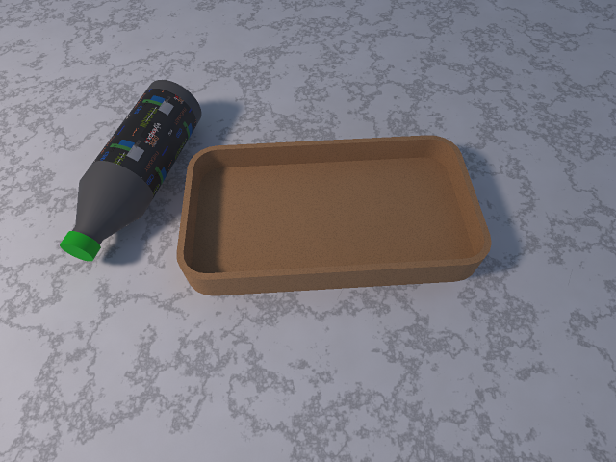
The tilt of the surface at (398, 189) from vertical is 90 degrees.
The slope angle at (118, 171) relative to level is 24 degrees.
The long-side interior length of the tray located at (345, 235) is 10.6 inches.
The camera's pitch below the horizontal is 58 degrees.
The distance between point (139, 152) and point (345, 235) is 8.4 inches.
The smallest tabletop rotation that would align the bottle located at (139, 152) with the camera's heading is 16 degrees.
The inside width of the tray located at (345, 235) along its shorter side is 5.7 inches.
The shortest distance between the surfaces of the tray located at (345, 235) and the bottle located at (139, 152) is 0.9 inches.
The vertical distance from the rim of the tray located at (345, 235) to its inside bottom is 1.1 inches.
